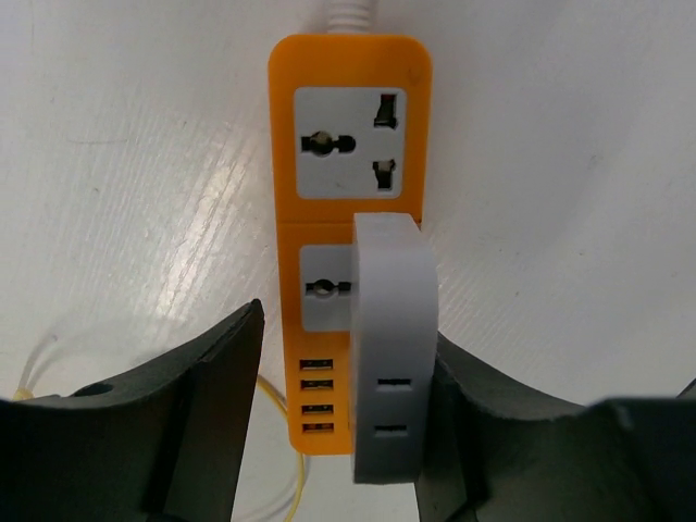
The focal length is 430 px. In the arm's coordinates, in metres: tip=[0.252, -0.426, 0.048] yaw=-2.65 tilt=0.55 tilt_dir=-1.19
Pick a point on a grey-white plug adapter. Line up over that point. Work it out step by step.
Grey-white plug adapter: at (394, 348)
Spot straight below the gripper: (329, 311)
Error right in the image ≈ 0.014 m
Error up in the image ≈ 0.018 m, ignoring height (the point only appears below the landing spot because of the viewpoint)
Image right, in the arm's axes = (cos(yaw), sin(yaw)) = (cos(-2.65), sin(-2.65)) = (-0.882, -0.472)
Image up, in the arm's axes = (-sin(yaw), cos(yaw)) = (0.472, -0.882)
Move = error right × image right + error up × image up = 0.014 × (-0.882, -0.472) + 0.018 × (0.472, -0.882) = (-0.004, -0.022) m
New position = tip + move = (0.252, -0.426) + (-0.004, -0.022) = (0.248, -0.448) m
Length of the move = √((-0.004)² + (-0.022)²) = 0.022 m
Lined up already (within 0.02 m)? 0.022 ≥ 0.02, so no
